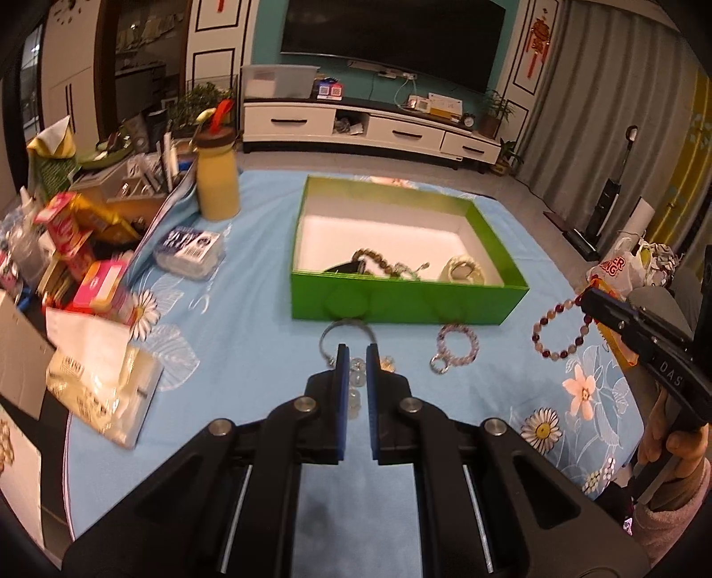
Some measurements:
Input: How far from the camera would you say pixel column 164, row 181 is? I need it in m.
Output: ~0.329 m.
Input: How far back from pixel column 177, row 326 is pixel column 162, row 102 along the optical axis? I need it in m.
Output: ~1.994 m.
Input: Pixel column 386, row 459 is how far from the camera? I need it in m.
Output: ~0.064 m.
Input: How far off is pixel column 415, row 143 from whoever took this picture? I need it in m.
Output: ~1.818 m.
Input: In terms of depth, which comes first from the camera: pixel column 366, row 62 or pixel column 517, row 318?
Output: Pixel column 517, row 318.
